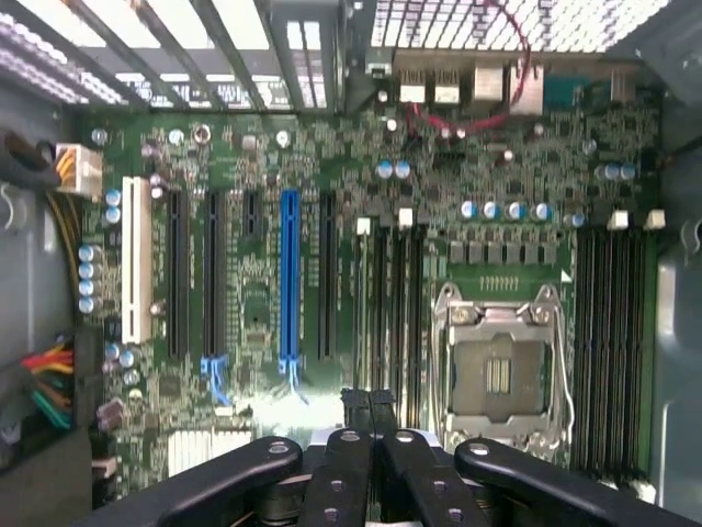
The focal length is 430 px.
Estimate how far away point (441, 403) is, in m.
0.240
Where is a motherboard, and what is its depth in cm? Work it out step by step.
Pixel: (293, 260)
Endpoints: (81, 304), (654, 265)
Span in pixels = sqrt((654 - 81)**2 + (304 - 265)**2) = 574 px
Actual span ~ 31.7 cm
Depth = focal length * actual span / span in pixels = 430 * 31.7 / 574 = 23.7 cm
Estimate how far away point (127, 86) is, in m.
0.201
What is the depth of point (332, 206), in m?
0.230
